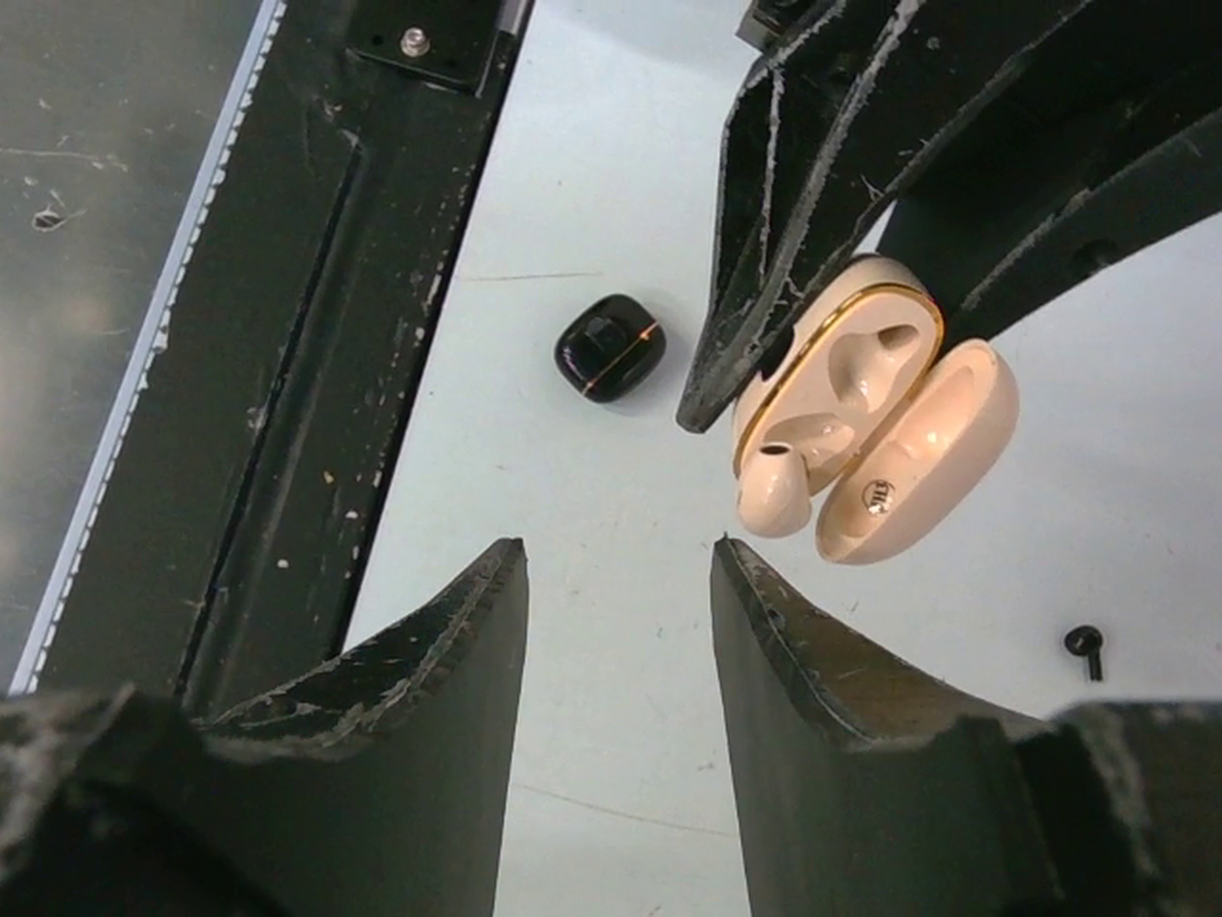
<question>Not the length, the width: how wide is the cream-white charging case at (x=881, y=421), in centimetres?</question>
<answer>4.9</answer>
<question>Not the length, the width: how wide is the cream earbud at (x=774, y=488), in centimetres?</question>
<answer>1.3</answer>
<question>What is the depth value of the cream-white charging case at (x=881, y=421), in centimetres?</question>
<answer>16.3</answer>
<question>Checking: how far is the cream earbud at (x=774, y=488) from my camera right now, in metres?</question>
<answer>0.156</answer>
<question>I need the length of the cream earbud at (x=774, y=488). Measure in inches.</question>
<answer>0.8</answer>
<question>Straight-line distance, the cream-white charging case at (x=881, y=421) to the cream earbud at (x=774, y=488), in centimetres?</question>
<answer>2.7</answer>
